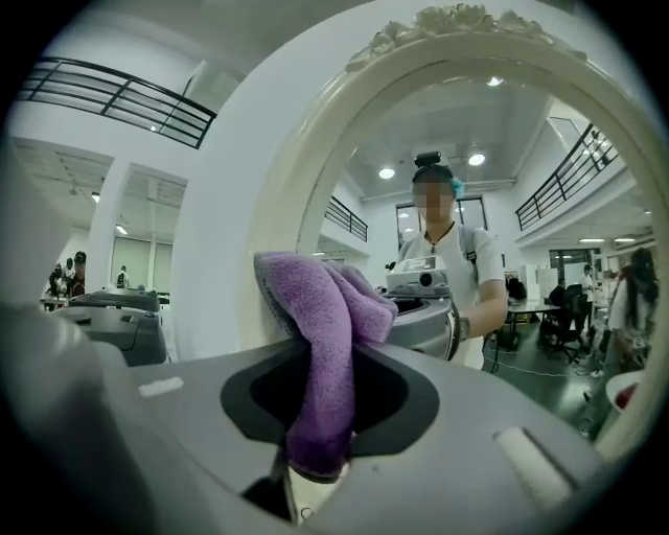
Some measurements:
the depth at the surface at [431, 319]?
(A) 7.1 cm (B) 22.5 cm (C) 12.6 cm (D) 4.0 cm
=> C
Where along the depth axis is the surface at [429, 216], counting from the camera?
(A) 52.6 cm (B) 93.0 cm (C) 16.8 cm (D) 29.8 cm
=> A
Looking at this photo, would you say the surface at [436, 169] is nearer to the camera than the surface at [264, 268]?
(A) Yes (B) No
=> B
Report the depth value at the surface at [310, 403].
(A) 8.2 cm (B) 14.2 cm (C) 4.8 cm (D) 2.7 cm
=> A
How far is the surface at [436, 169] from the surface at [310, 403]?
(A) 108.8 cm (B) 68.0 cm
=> B
